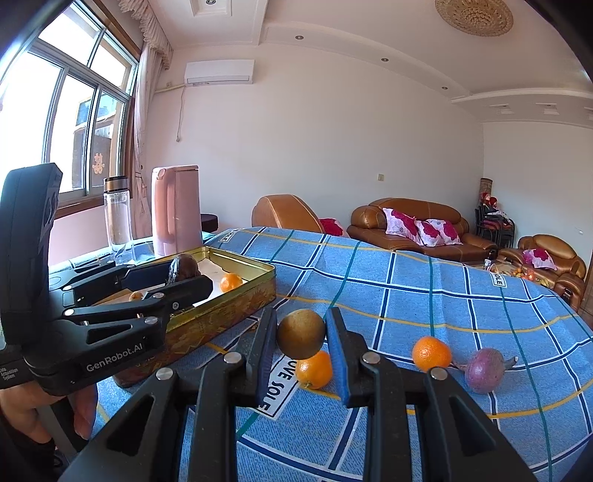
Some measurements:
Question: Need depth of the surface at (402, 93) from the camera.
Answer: The depth is 2.40 m.

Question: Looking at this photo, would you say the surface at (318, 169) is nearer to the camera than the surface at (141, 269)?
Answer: No.

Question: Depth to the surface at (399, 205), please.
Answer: Roughly 2.64 m from the viewpoint.

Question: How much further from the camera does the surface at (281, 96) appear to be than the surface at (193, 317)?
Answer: by 1.93 m

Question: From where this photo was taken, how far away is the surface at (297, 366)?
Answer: Roughly 0.20 m.

